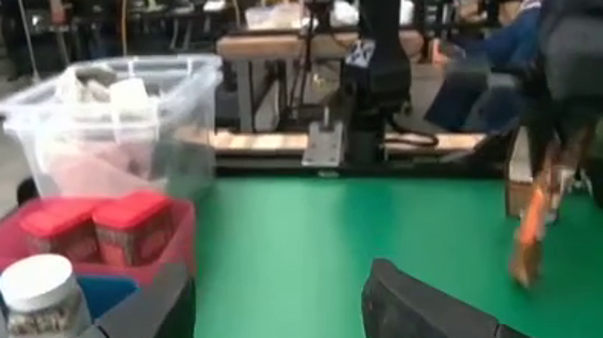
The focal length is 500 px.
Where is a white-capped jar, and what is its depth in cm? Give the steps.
Position in the image: (37, 282)
Opposite edges: (8, 320), (86, 306)
Size in pixels = sqrt((86 - 8)**2 + (320 - 306)**2) = 79 px
Real size ~ 4.9 cm
Depth = focal length * real size / size in pixels = 500 * 4.9 / 79 = 31.0 cm
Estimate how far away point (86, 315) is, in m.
0.343
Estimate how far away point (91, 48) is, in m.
4.804
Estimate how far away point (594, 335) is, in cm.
38.8
